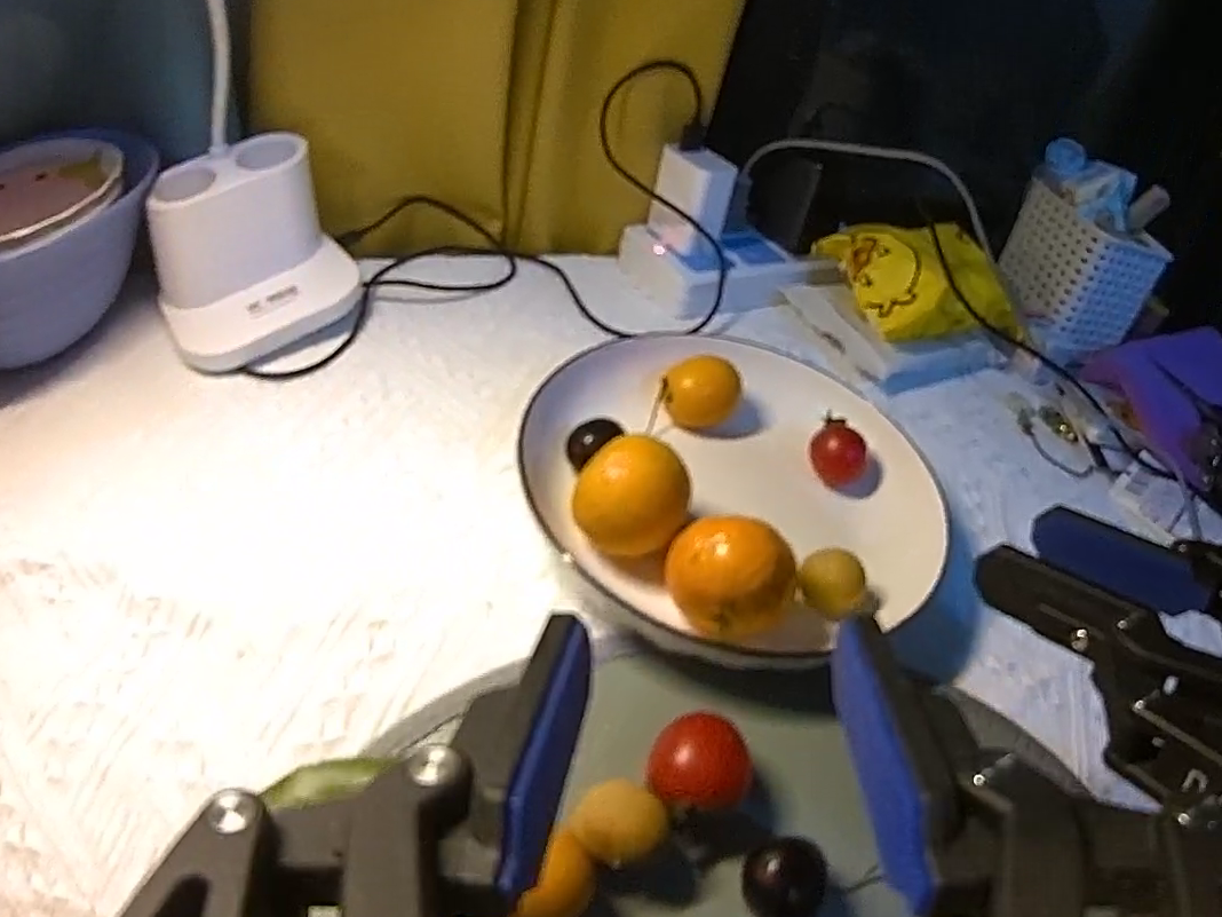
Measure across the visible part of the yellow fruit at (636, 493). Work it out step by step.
Actual span ≈ 4.1 cm
Edges: (590, 540), (676, 454)
Span in the image = √((676 - 590)² + (540 - 454)²) = 122 px
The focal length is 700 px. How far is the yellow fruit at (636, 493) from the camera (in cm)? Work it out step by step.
Depth = focal length · actual span / span in the image = 700 · 4.1 / 122 = 23.5 cm
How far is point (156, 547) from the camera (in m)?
0.195
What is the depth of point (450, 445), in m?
0.279
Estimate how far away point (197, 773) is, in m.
0.150
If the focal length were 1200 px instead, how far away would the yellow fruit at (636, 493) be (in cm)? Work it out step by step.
Depth = focal length · actual span / span in the image = 1200 · 4.1 / 122 = 40.3 cm
